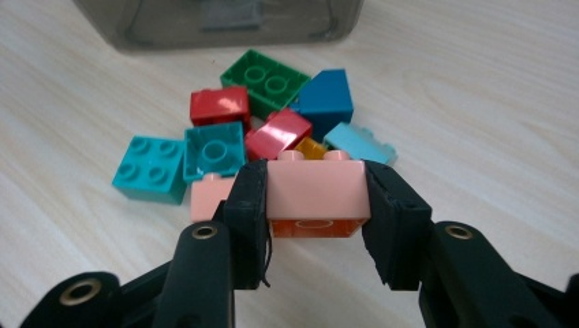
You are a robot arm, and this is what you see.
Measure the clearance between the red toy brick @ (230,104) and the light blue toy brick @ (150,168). 1.2 cm
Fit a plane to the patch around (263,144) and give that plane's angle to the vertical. 86 degrees
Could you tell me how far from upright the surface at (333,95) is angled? 90 degrees
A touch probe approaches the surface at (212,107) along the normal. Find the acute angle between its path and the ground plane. 88 degrees
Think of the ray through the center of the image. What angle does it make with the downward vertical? 30 degrees
